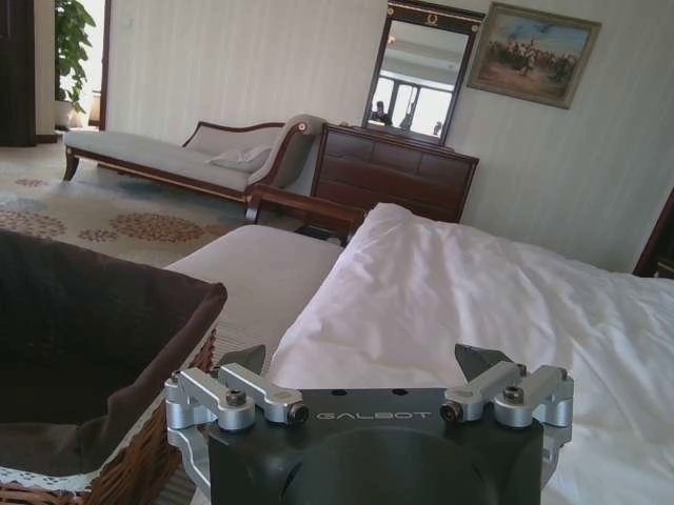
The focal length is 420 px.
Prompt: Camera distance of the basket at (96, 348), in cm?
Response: 62.2 cm

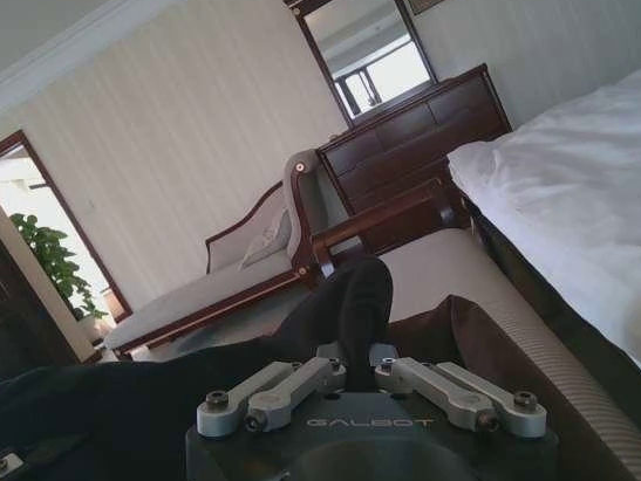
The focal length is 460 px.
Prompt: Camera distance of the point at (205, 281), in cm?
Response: 330.1 cm

